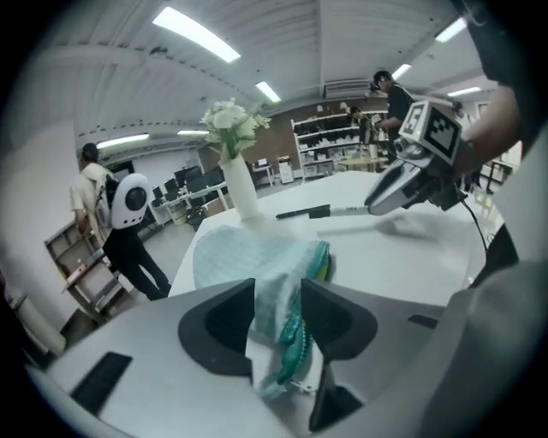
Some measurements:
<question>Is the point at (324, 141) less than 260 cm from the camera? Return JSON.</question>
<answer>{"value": false}</answer>
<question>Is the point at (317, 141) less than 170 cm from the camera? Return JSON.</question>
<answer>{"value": false}</answer>
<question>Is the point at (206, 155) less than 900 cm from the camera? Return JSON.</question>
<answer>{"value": true}</answer>
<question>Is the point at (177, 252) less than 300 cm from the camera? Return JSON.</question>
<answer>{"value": true}</answer>
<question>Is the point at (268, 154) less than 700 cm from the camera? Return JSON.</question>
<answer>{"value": true}</answer>
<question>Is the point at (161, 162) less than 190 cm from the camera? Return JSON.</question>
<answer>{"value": false}</answer>
